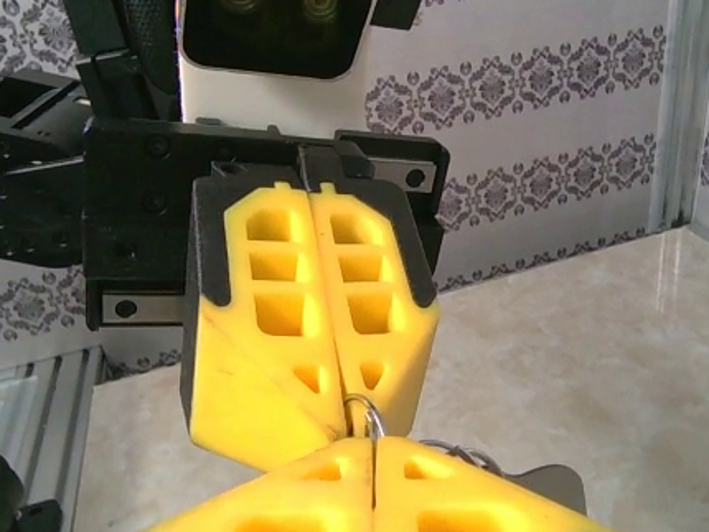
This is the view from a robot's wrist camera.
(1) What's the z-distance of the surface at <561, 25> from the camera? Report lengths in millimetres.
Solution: 693 millimetres
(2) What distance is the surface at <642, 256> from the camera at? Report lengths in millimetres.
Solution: 748 millimetres
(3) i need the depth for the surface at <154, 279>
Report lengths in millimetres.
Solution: 182 millimetres
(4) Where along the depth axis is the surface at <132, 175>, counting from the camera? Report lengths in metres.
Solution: 0.163 metres
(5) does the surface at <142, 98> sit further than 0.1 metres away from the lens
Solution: yep
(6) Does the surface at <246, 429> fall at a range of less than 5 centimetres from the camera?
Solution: nope
